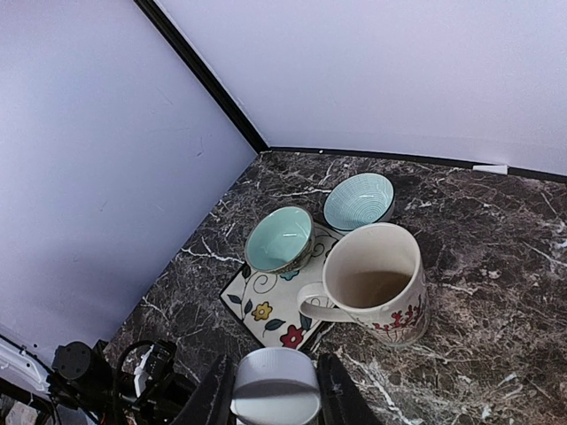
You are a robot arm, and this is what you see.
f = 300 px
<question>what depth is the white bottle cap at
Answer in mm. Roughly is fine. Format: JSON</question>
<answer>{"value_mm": 83}</answer>
